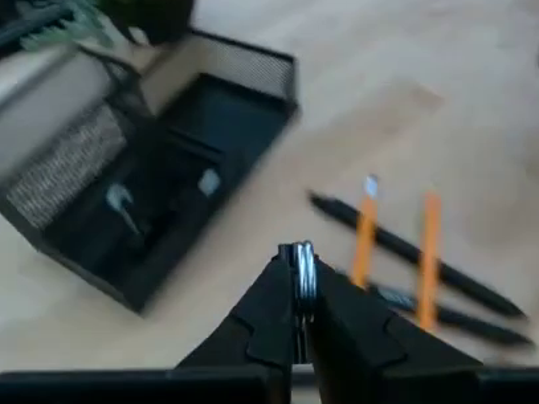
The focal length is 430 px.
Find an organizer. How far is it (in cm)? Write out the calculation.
Position in the image: (110, 156)
Edges: (32, 242), (198, 31)
Size in the image = √((198 - 32)² + (242 - 31)²) = 268 px
Real size ≈ 20.8 cm
Distance = focal length × real size / size in the image = 430 × 20.8 / 268 = 33.4 cm
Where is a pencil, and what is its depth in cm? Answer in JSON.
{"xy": [428, 266], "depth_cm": 25.8}
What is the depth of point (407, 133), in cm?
32.7
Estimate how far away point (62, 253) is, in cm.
28.3
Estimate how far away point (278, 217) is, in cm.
29.4
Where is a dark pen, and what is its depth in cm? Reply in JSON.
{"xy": [334, 207], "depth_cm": 28.9}
